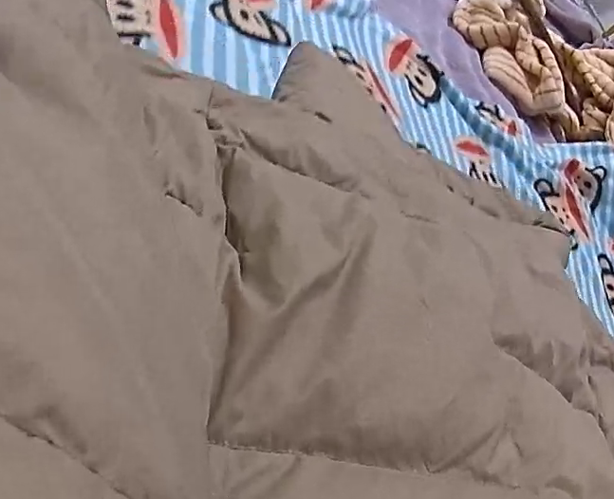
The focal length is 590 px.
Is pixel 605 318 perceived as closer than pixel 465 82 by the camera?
Yes

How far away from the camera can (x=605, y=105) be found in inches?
31.89

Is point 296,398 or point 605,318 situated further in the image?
point 605,318

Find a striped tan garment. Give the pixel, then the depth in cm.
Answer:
(601, 83), 81.7 cm

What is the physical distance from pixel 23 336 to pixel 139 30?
1.010 ft

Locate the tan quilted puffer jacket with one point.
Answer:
(374,330)

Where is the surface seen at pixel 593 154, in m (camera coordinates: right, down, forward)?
(0.382, -0.139, 0.704)

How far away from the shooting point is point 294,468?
16.7 cm

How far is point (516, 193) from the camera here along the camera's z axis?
601mm

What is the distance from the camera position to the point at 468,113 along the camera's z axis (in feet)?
1.99

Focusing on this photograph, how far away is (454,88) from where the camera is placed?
23.69 inches

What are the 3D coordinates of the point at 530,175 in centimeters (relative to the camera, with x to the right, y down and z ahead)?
(25.4, -9.1, 62.6)

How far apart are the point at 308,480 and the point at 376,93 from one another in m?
0.40

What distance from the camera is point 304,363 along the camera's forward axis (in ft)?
0.59

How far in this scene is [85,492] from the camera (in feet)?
0.20

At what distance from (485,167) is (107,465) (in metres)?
0.57

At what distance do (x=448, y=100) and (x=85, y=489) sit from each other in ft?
1.97

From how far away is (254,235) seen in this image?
19.0cm

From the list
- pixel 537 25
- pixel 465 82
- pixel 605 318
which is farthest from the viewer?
pixel 537 25
